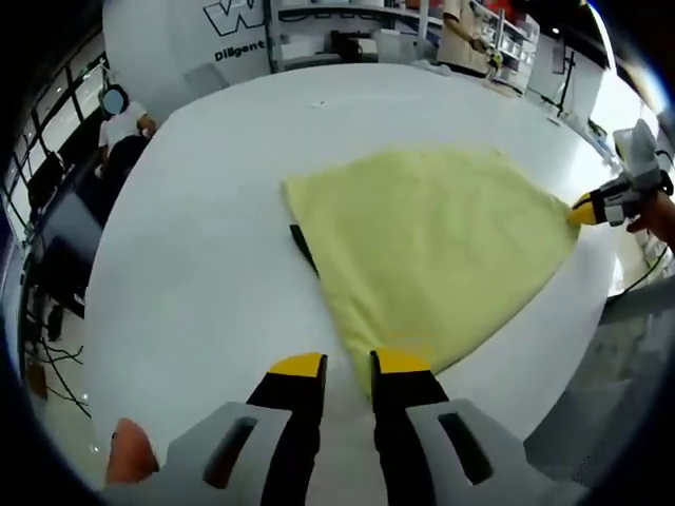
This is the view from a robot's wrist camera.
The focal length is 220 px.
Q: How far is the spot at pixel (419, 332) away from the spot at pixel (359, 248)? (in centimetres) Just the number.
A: 8.2
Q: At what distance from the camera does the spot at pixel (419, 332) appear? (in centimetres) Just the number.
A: 14.5
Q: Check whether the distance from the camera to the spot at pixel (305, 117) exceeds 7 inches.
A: yep
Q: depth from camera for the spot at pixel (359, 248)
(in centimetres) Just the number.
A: 18.4
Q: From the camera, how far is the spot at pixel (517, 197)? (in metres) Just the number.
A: 0.228
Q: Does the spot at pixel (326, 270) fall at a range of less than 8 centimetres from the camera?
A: nope
